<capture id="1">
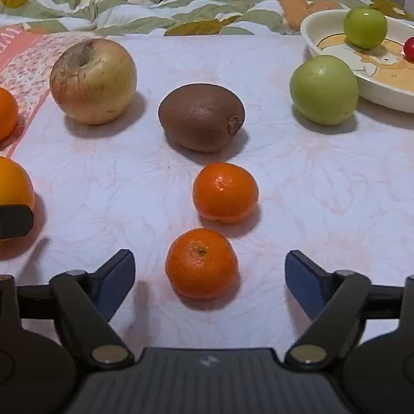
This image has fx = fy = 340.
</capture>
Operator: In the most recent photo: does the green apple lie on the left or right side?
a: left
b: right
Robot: b: right
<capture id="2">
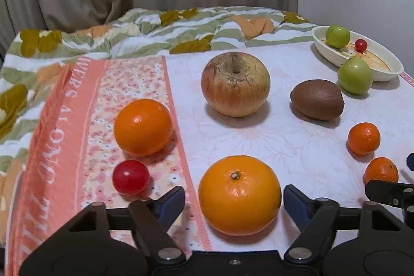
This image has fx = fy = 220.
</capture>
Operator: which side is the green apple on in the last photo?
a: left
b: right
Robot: b: right
